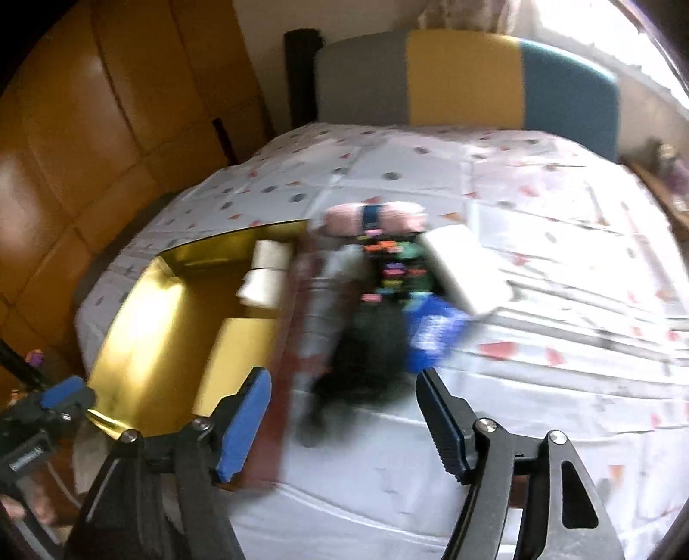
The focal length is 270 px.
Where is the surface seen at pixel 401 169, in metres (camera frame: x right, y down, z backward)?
(0.113, -0.252, -0.457)

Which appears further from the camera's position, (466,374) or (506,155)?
(506,155)

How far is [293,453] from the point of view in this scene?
188 mm

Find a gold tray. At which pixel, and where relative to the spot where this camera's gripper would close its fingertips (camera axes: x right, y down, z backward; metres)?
(128, 310), offset (-0.312, -0.022, -0.164)

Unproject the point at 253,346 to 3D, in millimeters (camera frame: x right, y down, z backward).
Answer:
(-77, 39, -219)

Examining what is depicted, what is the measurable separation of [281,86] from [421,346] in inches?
58.79

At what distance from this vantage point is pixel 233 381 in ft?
0.664

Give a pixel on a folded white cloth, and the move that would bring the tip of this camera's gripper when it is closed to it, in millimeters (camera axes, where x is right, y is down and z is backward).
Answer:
(265,275), offset (-85, -64, -149)

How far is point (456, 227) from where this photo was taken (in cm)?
25.6

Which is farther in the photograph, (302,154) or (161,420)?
(302,154)

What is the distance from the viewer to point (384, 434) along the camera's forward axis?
18.9 centimetres

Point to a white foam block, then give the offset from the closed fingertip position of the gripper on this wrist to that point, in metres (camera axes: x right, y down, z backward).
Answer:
(465, 271), offset (0.115, -0.065, -0.101)

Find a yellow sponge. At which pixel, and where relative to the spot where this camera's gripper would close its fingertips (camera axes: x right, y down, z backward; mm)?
(234,349), offset (-97, 7, -92)

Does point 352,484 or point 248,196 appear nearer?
point 352,484

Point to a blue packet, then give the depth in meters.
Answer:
[435, 331], 0.208 meters

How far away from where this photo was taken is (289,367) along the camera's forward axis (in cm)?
22.0

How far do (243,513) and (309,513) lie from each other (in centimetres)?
5.8

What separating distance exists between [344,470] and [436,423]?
0.127 meters

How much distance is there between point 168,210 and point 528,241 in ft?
2.742

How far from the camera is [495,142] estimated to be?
0.512 meters

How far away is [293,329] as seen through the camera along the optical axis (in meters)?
0.237

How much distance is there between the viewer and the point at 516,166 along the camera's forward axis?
40.6cm

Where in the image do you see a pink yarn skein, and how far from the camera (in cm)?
[374,217], 30.5 cm
